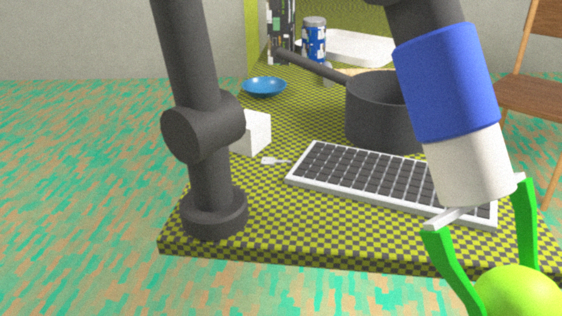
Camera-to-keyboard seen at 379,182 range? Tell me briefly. It's about 636 millimetres away.
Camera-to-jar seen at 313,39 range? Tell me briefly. It's about 1092 millimetres away.
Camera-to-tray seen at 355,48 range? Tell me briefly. It's about 1250 millimetres away.
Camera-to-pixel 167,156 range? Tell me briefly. It's about 2426 millimetres away.
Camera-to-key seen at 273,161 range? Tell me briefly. It's about 717 millimetres away.
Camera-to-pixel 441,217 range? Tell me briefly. It's about 315 millimetres away.
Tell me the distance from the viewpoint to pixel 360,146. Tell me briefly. 754 millimetres, roughly.
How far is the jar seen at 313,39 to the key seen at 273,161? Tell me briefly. My estimate is 497 millimetres.
